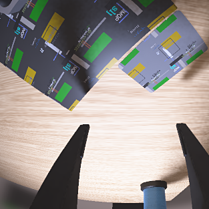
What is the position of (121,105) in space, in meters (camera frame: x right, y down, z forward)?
(0.023, 0.001, 0.186)

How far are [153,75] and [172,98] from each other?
43mm

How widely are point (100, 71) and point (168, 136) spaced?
0.162 metres

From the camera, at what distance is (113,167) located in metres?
0.327

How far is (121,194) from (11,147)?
47.5 centimetres

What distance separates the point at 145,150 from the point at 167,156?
0.195ft

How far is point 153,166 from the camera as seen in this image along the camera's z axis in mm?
304

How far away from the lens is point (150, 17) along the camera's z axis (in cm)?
9.8

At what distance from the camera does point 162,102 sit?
173 mm

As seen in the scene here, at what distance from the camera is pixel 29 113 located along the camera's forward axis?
229 millimetres

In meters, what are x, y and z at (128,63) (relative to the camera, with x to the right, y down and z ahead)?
(0.024, -0.043, 0.144)

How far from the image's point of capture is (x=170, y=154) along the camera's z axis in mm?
261

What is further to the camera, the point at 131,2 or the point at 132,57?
the point at 132,57

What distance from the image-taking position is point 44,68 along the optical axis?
0.484 feet

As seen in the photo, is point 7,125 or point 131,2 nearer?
point 131,2

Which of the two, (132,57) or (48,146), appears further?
(48,146)

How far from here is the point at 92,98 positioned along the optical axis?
7.32 inches
